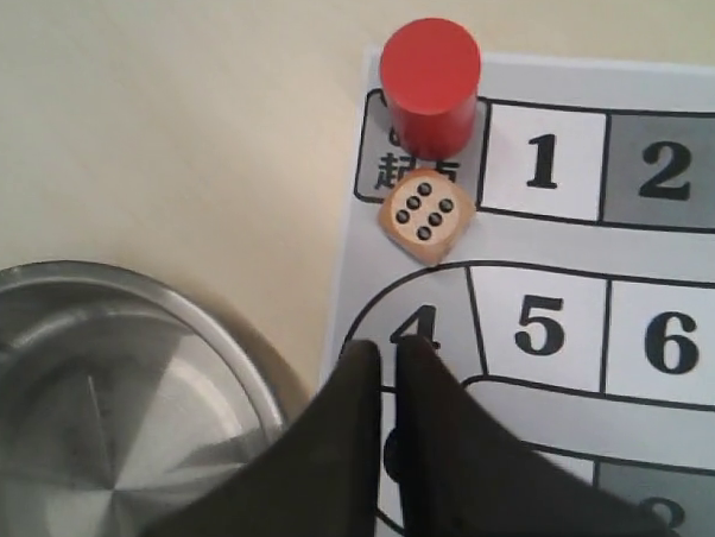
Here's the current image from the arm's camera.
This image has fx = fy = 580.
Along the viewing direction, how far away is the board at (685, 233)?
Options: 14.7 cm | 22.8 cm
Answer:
22.8 cm
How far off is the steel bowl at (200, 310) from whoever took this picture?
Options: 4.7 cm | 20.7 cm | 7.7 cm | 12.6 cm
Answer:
20.7 cm
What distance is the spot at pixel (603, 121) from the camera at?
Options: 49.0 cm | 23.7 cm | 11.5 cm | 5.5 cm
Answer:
23.7 cm
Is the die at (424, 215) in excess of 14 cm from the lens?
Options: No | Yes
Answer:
Yes
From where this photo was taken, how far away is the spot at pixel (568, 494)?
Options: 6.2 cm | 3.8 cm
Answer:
6.2 cm
